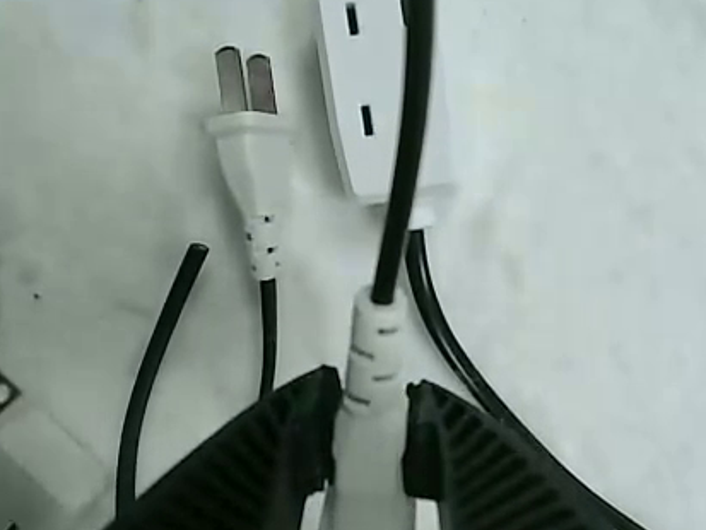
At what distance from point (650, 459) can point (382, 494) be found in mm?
90

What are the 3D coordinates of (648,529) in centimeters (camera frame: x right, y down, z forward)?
(7.3, 6.5, 18.7)

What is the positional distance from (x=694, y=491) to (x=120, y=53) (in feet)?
0.585

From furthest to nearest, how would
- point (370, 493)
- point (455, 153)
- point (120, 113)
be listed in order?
point (120, 113) → point (455, 153) → point (370, 493)

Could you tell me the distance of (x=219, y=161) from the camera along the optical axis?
19.8cm

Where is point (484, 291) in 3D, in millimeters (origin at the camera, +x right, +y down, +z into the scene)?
(32, 6, 189)

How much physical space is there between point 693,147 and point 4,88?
171 millimetres

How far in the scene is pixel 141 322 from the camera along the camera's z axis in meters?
0.207

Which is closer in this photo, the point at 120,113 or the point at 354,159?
the point at 354,159

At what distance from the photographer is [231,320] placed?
20.2cm

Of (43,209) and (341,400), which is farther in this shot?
(43,209)

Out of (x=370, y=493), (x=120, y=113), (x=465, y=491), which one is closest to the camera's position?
(x=465, y=491)

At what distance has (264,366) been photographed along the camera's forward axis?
0.650 ft

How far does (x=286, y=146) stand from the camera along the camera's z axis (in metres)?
0.183

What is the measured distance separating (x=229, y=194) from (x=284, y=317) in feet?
0.112

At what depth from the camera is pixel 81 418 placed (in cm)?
21.4

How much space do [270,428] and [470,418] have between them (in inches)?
1.23

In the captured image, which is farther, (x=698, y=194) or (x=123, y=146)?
(x=123, y=146)

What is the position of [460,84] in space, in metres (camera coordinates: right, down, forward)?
(0.025, -0.043, 0.184)

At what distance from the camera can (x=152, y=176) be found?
20.2 cm

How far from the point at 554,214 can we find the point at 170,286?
0.099m

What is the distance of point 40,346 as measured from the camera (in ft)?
0.700

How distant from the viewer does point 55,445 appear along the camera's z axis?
21.1cm
